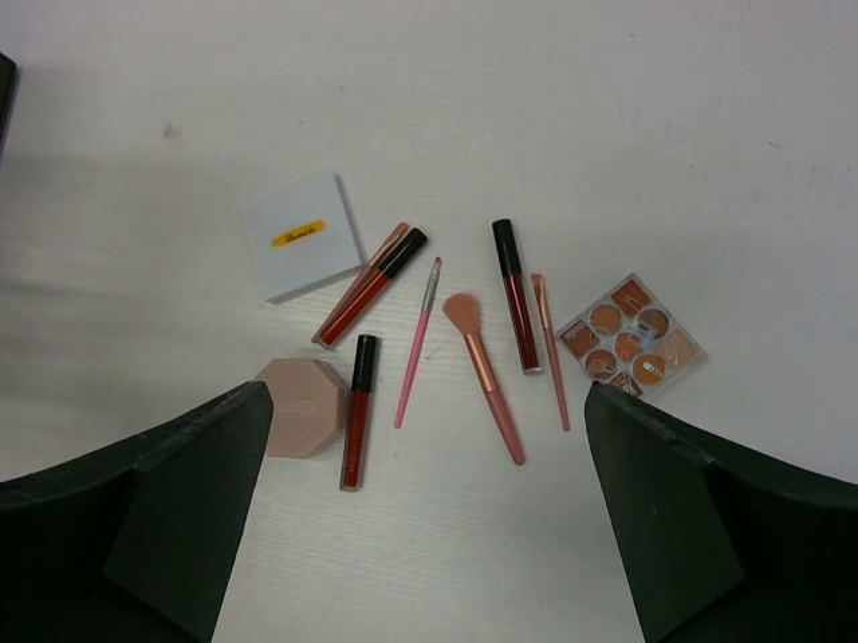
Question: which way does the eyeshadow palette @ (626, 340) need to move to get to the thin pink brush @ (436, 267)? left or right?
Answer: Left.

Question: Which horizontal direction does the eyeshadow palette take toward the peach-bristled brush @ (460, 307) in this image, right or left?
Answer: Left.

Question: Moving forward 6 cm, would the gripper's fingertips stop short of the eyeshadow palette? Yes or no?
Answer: Yes.

